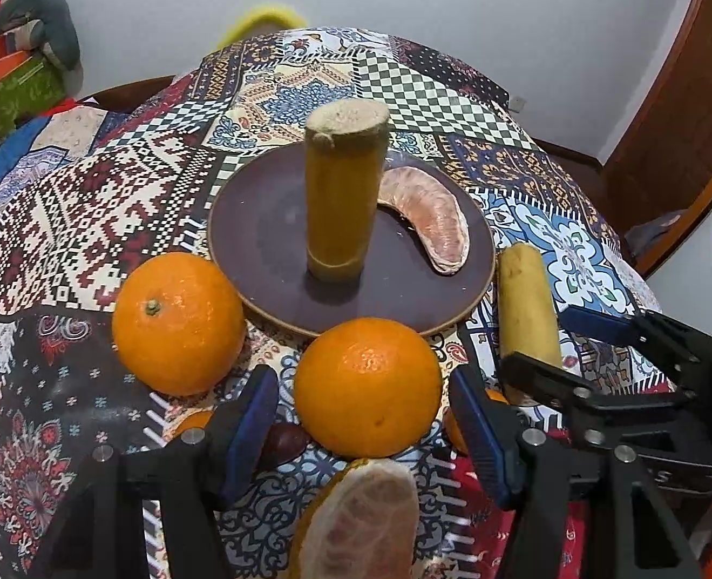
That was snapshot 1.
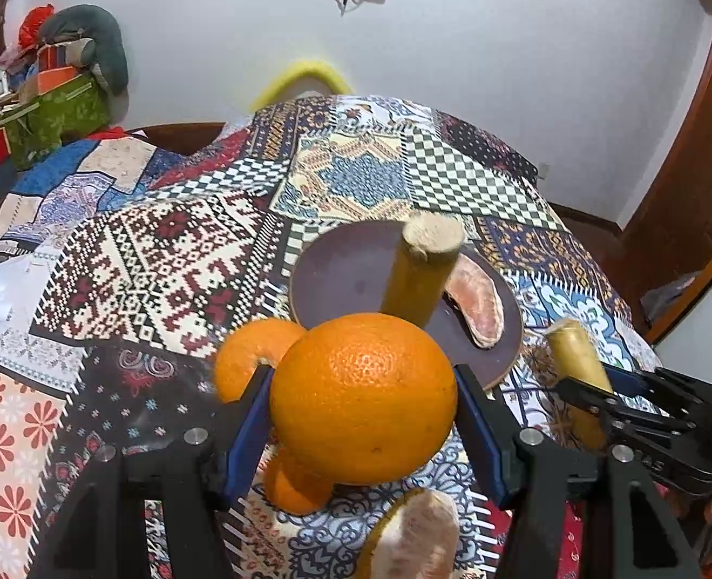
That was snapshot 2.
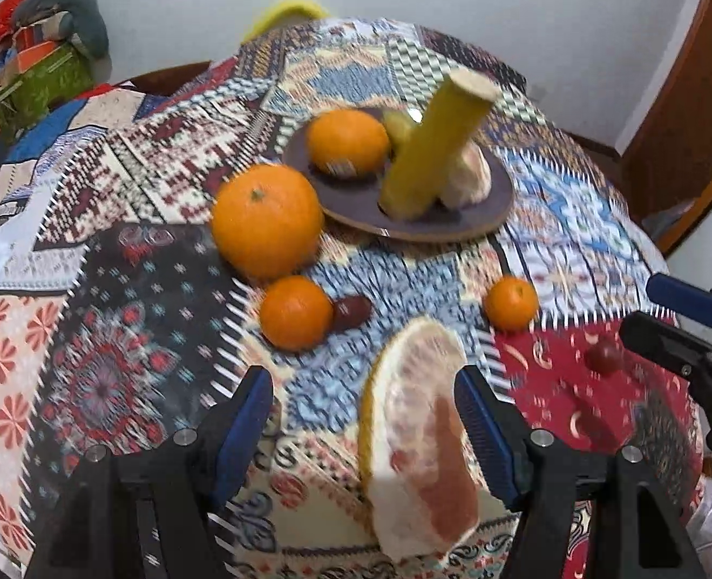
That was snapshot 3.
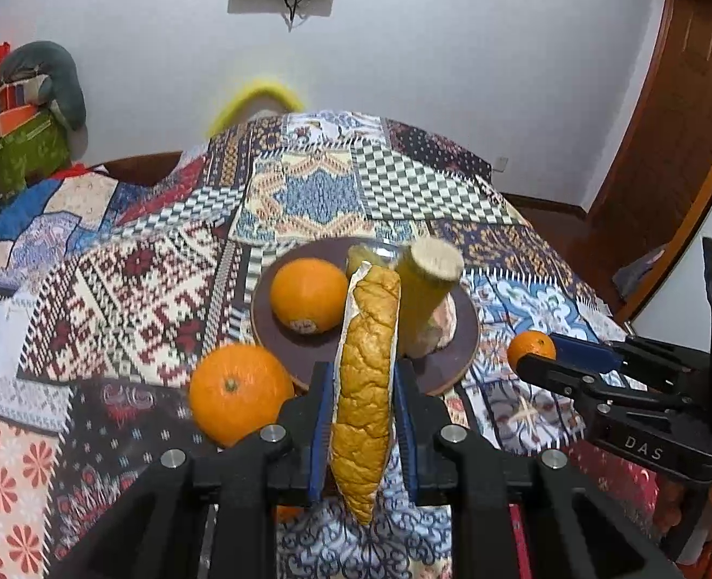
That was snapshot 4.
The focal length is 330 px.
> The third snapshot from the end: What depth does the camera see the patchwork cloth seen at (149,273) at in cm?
Roughly 23.4 centimeters
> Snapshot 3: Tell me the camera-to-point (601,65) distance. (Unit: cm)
Roughly 113.2 centimeters
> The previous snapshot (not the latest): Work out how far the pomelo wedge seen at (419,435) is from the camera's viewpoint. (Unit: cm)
Roughly 12.9 centimeters
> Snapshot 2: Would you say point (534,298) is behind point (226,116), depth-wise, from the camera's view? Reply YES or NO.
NO
